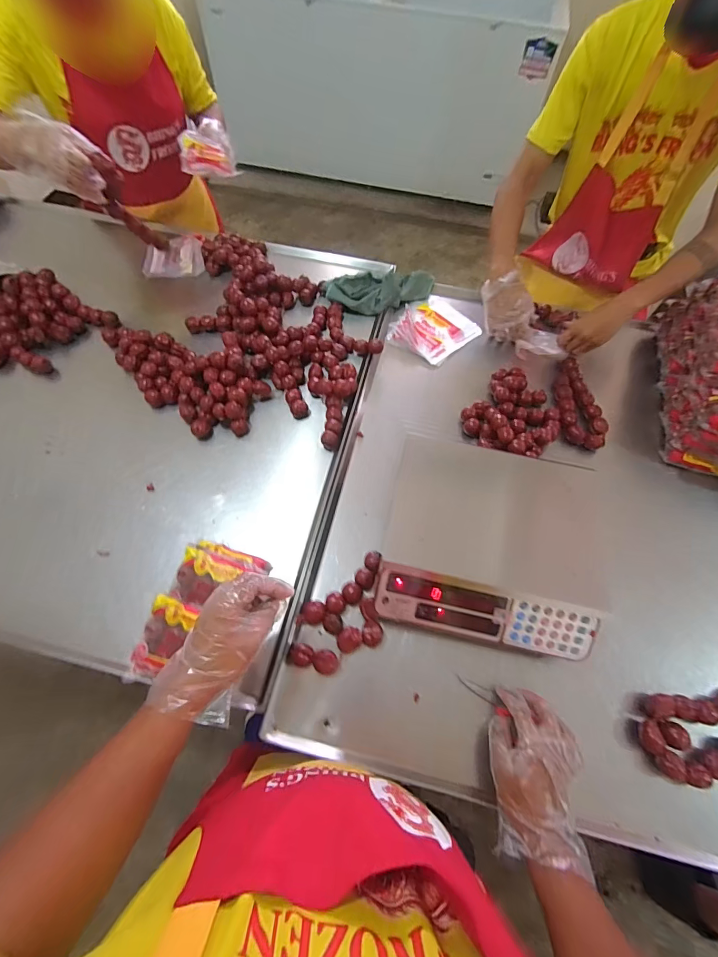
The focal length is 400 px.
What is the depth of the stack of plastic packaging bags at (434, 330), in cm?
99.0
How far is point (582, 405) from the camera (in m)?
0.861
